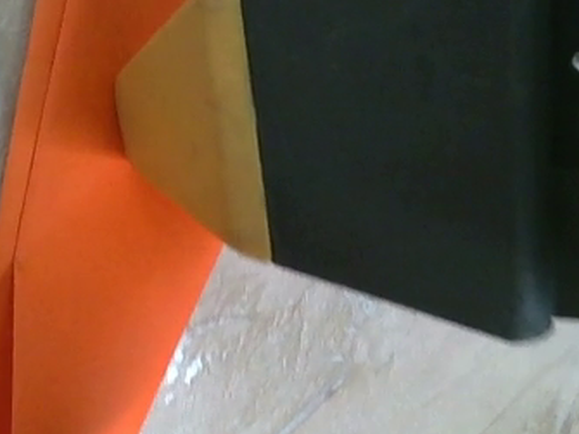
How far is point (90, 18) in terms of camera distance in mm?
107

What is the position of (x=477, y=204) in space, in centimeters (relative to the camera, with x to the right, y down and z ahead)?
(2.1, -0.1, 7.5)

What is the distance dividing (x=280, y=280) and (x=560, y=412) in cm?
19.0

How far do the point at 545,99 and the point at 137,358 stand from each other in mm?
81

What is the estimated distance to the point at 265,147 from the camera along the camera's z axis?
0.082 metres

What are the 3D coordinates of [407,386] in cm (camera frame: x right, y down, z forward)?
(3.3, 4.7, 18.7)

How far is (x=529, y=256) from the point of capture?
7.6cm

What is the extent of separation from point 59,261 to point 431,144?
63mm

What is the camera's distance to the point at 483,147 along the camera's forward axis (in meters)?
0.073

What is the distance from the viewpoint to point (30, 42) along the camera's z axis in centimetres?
10.0

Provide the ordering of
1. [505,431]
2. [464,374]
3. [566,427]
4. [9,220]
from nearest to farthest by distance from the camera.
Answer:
1. [9,220]
2. [464,374]
3. [505,431]
4. [566,427]

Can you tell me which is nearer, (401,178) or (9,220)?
(401,178)

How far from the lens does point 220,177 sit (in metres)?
0.086

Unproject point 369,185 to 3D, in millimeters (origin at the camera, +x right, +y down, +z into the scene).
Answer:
(9, -4, 79)

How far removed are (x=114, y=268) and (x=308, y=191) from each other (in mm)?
47

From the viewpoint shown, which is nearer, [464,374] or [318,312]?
[318,312]

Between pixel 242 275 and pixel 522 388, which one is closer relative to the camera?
pixel 242 275

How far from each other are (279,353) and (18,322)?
6.1 cm

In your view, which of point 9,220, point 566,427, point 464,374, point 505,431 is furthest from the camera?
point 566,427

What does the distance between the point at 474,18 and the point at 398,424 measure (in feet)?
0.460

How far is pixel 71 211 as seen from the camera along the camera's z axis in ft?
0.352

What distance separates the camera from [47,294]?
10.6cm

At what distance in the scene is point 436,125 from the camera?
0.075 meters
